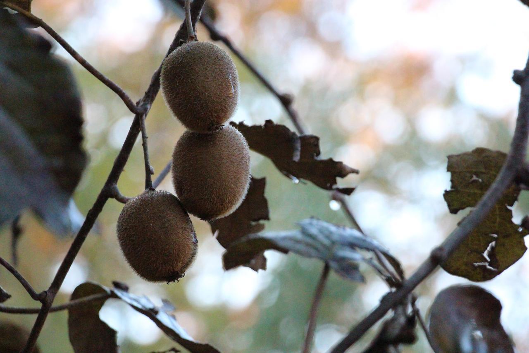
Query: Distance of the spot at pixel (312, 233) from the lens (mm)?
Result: 460 millimeters or so.
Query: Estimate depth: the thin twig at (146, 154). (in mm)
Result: 548 millimeters or so.
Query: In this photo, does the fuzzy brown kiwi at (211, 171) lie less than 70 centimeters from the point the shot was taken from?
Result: yes
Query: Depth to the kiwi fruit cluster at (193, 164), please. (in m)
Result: I'd say 0.556 meters.
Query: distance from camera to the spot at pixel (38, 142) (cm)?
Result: Estimated at 62.6 centimeters.
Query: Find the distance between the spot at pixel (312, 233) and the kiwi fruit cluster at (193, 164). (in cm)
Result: About 12.6 centimeters, straight-line.
